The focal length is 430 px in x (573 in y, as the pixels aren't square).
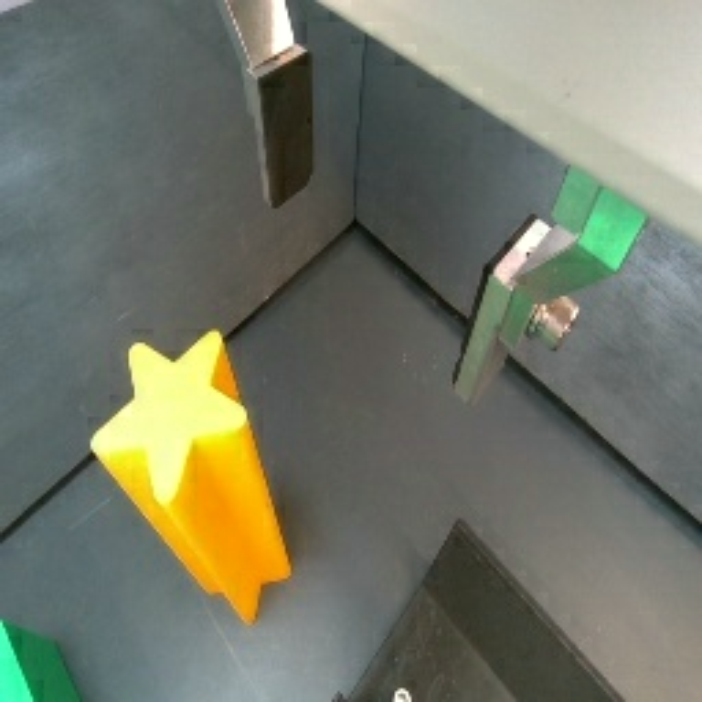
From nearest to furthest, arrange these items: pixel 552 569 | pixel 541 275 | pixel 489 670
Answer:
1. pixel 541 275
2. pixel 489 670
3. pixel 552 569

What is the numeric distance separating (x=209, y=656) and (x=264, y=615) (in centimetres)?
3.5

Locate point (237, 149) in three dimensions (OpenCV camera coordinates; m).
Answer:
(-0.085, -0.124, 0.346)

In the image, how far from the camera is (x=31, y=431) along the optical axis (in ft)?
0.927

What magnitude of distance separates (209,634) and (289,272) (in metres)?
0.221

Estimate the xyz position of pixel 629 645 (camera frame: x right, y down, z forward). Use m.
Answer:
(0.168, 0.129, 0.250)

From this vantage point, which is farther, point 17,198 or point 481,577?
point 17,198

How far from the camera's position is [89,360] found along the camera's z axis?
0.979 ft

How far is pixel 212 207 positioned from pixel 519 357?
0.254 m

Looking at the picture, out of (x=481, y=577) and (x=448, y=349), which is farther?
(x=448, y=349)

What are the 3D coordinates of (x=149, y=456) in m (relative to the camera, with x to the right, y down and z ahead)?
(-0.066, 0.026, 0.145)

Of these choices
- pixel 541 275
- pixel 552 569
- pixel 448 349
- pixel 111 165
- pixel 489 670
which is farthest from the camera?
pixel 448 349

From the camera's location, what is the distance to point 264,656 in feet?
0.819

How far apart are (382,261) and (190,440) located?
275 mm

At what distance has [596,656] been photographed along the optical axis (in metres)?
0.248

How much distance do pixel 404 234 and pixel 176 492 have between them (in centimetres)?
28.8

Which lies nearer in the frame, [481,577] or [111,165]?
[481,577]

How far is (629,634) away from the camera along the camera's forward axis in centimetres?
25.3

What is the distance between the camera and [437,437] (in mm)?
312

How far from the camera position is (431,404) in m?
0.325

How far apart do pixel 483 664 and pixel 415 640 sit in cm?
3.9

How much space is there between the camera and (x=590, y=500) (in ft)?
0.950

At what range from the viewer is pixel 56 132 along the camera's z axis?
282 mm
